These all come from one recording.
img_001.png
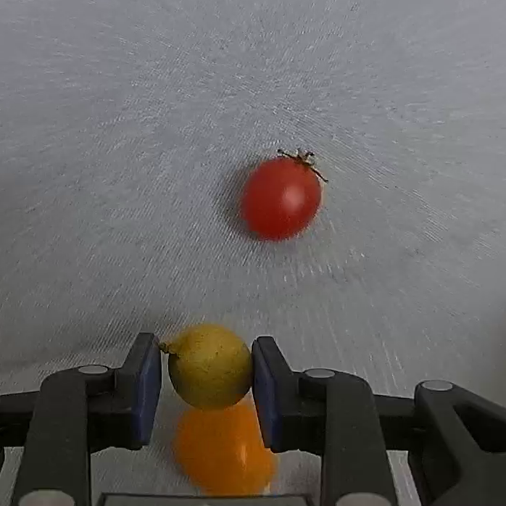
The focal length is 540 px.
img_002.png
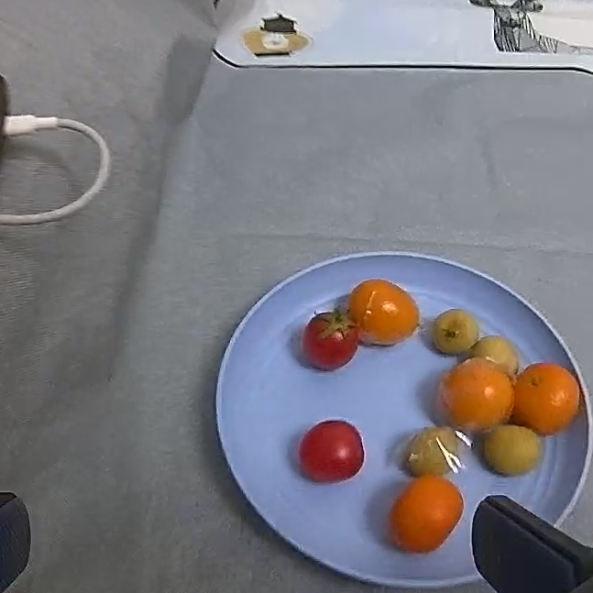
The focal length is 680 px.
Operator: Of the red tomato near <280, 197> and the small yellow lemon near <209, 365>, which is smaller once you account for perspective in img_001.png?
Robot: small yellow lemon
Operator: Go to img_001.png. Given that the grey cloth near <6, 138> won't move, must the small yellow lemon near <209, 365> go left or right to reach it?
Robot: left
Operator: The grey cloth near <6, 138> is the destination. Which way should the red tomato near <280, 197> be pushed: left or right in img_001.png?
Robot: left
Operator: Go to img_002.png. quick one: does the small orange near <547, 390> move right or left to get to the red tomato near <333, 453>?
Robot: left
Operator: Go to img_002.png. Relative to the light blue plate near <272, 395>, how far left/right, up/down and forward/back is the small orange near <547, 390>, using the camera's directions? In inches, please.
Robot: right: 5.4, up: 0.1, back: 1.2
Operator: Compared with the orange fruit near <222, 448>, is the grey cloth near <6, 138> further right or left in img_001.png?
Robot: left
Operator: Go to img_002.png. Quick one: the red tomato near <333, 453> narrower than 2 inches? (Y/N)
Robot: Y.
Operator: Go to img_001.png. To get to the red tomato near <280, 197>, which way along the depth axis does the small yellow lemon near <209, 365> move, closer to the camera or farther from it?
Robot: farther
